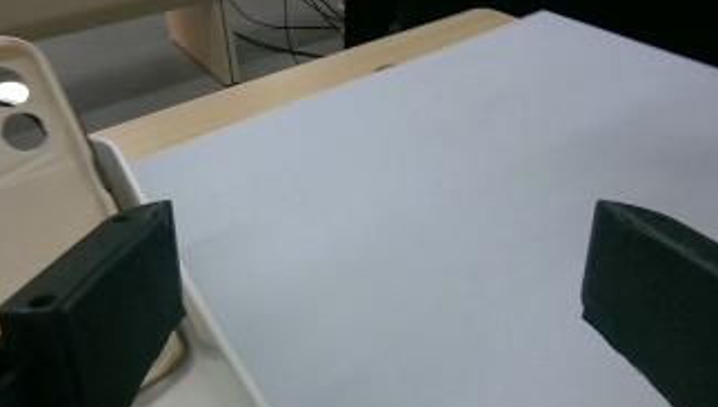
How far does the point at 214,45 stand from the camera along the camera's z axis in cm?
175.1

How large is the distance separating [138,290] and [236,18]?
2420mm

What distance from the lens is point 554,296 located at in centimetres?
28.8

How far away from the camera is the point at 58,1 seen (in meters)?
1.345

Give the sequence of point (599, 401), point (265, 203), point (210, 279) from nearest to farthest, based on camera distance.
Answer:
point (599, 401) < point (210, 279) < point (265, 203)

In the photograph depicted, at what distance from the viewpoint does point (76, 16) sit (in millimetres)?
1396

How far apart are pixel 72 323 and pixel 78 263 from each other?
12 mm

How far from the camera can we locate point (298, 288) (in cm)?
28.6

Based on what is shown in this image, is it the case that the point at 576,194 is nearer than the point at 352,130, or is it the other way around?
the point at 576,194

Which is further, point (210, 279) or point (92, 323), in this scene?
point (210, 279)

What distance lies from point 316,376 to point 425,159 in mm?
203

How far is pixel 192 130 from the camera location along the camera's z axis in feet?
1.473

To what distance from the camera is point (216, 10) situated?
1626 millimetres

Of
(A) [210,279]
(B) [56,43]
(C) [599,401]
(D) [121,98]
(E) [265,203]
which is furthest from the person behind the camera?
(B) [56,43]

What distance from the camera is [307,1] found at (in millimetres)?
2406

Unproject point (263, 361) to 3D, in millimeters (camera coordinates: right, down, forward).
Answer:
(-49, 81, 249)

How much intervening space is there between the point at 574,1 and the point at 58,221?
4.046 feet

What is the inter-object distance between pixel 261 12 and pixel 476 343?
2366 mm

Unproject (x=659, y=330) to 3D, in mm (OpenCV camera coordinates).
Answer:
(49, 21, 80)

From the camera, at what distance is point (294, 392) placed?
23.7 centimetres

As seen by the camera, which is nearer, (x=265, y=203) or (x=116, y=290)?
(x=116, y=290)

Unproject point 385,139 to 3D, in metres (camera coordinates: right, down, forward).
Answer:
(0.022, -0.054, 0.406)

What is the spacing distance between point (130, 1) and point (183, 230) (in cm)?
144.2
